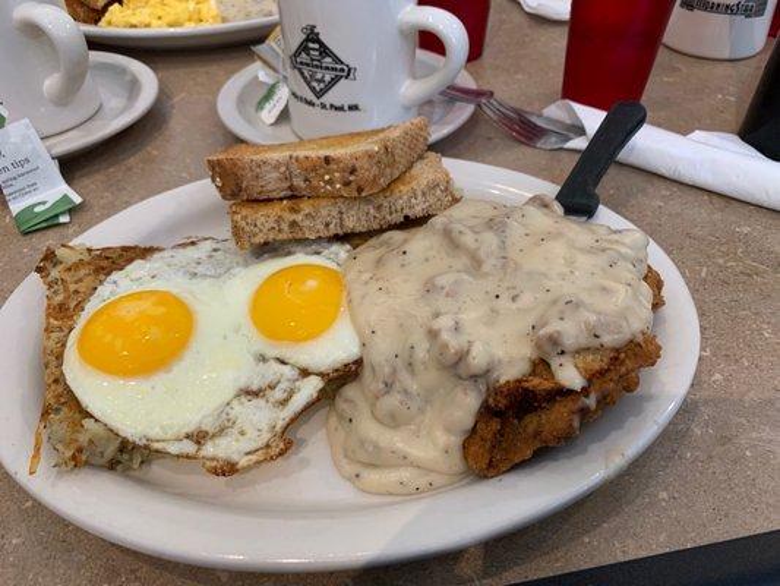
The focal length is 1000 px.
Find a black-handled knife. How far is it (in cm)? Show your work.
Position in the image: (600, 158)
Endpoints: (567, 214), (634, 101)
Size in pixels = √((634 − 567)² + (214 − 101)²) = 131 px
Physical size ≈ 6.8 cm
Depth = focal length × physical size / size in pixels = 1000 × 6.8 / 131 = 51.9 cm
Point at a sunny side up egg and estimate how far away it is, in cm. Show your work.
Position in the image: (212, 346)
Endpoints: (69, 384), (344, 308)
Size in pixels = √((344 − 69)² + (384 − 308)²) = 285 px
Physical size ≈ 12.3 cm
Depth = focal length × physical size / size in pixels = 1000 × 12.3 / 285 = 43.2 cm
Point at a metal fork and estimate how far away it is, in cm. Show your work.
Position in the image: (517, 119)
Endpoints: (444, 90), (584, 135)
Size in pixels = √((584 − 444)² + (135 − 90)²) = 147 px
Physical size ≈ 9.1 cm
Depth = focal length × physical size / size in pixels = 1000 × 9.1 / 147 = 61.9 cm
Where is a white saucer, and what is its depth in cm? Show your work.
Position in the image: (281, 132)
Endpoints: (217, 109), (471, 106)
Size in pixels = √((471 − 217)² + (109 − 106)²) = 254 px
Physical size ≈ 15.6 cm
Depth = focal length × physical size / size in pixels = 1000 × 15.6 / 254 = 61.4 cm
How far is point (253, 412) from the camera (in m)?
0.421
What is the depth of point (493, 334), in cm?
41.2
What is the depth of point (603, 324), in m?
0.404
